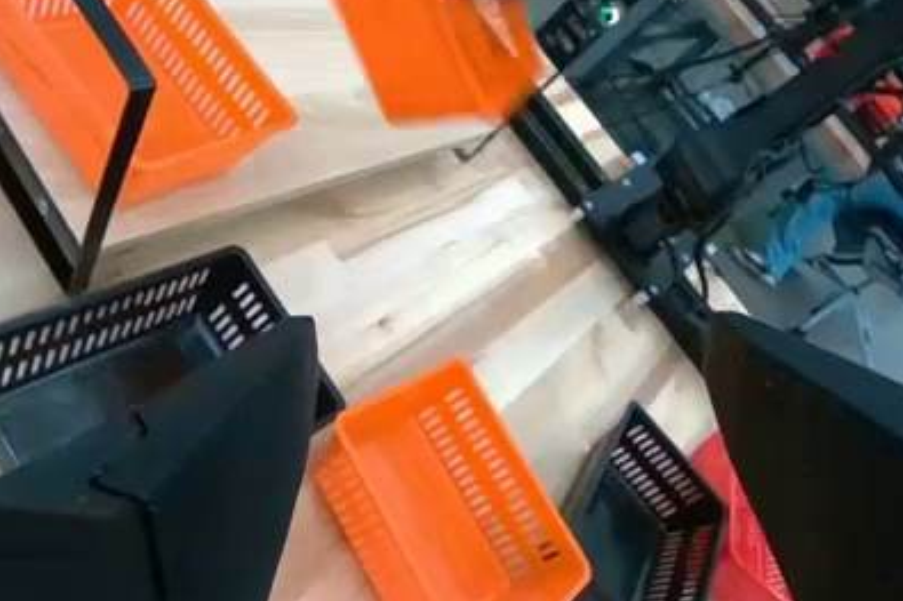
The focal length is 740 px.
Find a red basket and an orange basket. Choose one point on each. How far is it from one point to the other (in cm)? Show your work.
Red basket: pixel (748, 590), depth ≈ 55.1 cm
Orange basket: pixel (469, 554), depth ≈ 46.2 cm
Gap in the image plane ≈ 22.3 cm
Depth gap = 55.1 - 46.2 = 8.9 cm
Total distance = sqrt(gap in the image plane^2 + depth gap^2) = sqrt(22.3^2 + 8.9^2) = 24.0 cm
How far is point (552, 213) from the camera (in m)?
0.759
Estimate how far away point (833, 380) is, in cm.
8.0
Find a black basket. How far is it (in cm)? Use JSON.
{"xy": [58, 369], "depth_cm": 36.6}
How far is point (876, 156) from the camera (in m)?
1.957
